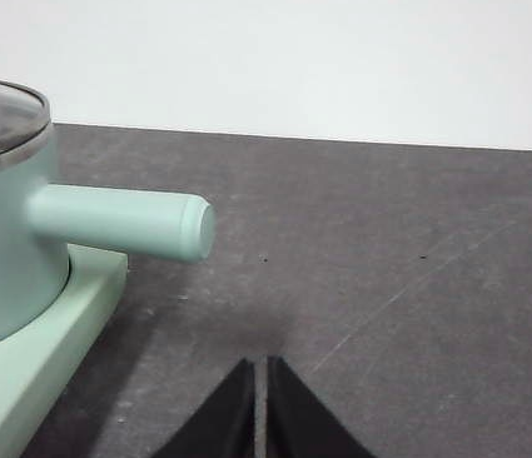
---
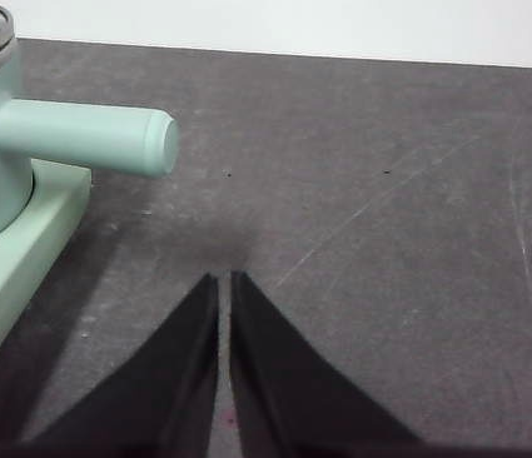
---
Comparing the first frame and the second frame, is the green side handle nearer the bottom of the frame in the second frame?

no

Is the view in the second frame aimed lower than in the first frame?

yes

